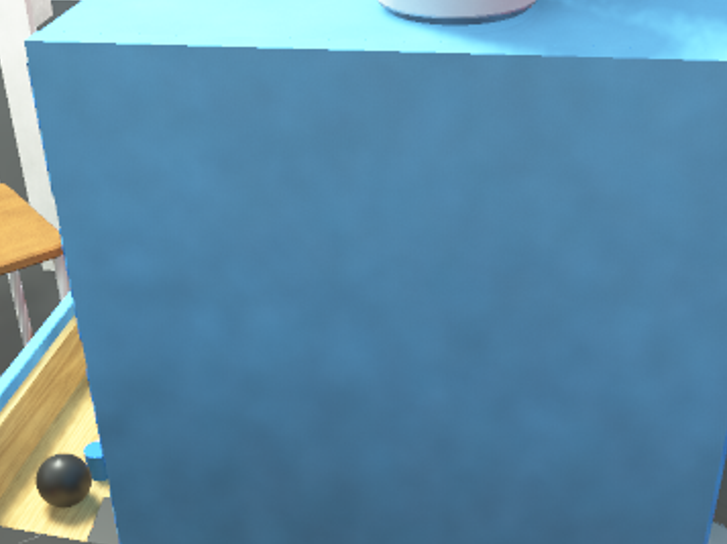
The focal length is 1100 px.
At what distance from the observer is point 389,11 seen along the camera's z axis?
501 mm

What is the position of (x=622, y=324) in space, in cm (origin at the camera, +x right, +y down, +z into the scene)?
(11.6, 2.4, 49.9)

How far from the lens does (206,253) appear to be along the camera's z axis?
0.520 metres

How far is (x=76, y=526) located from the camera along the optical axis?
0.828 metres

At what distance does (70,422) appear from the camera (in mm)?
947

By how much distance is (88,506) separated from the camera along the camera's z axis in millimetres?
849

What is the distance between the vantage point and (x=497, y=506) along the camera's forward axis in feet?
1.846

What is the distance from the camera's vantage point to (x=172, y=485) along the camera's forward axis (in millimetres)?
597

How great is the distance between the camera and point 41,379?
3.031ft

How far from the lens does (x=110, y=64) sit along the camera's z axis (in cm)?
48.2
